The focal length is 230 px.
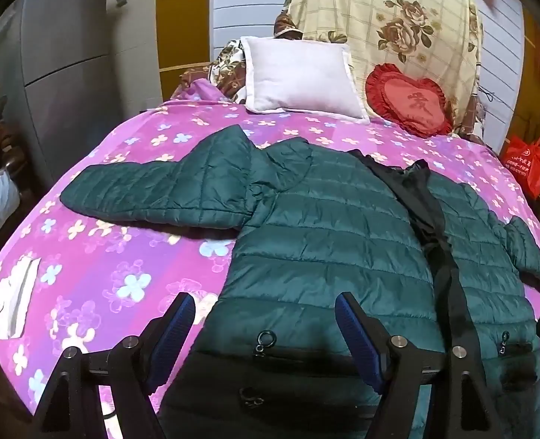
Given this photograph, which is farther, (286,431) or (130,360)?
(286,431)

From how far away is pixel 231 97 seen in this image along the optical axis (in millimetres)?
767

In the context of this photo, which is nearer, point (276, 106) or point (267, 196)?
point (267, 196)

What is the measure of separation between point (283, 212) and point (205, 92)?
2.225 ft

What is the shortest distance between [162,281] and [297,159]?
10.04 inches

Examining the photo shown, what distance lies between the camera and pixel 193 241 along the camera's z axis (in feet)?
0.83

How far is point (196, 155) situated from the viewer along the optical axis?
28.0 centimetres

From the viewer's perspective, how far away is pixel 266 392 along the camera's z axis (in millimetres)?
120

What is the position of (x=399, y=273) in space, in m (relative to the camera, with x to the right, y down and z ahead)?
(0.129, 0.052, 0.196)

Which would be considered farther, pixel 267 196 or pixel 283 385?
pixel 267 196

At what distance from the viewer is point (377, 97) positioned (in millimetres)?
801

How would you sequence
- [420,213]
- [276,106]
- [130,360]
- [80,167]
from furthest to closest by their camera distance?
1. [276,106]
2. [80,167]
3. [420,213]
4. [130,360]

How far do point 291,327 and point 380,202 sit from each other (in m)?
0.21

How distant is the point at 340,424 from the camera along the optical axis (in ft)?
0.33

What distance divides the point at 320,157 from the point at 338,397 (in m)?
0.33

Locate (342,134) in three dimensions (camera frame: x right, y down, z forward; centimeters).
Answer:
(18.6, -22.1, 54.3)

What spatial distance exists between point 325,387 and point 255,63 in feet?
2.77

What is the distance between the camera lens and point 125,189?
0.933 feet

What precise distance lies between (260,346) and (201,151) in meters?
0.24

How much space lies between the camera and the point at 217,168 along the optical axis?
25.5cm

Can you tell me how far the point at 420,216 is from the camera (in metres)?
0.26

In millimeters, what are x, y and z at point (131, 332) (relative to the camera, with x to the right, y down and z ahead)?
(-129, 103, 166)

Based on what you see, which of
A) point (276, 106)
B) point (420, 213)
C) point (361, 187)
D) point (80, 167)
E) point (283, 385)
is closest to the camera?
point (283, 385)
